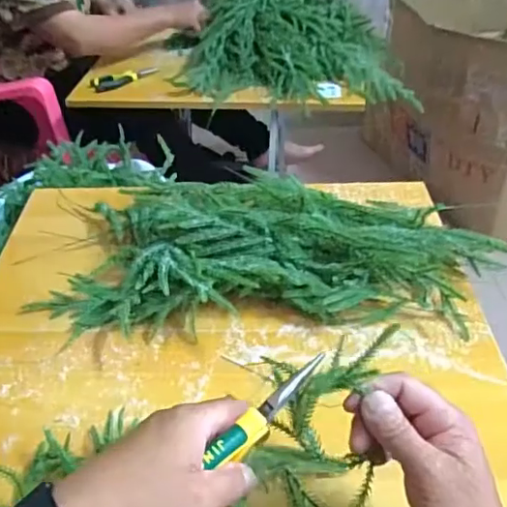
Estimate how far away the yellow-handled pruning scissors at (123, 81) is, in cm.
117.7
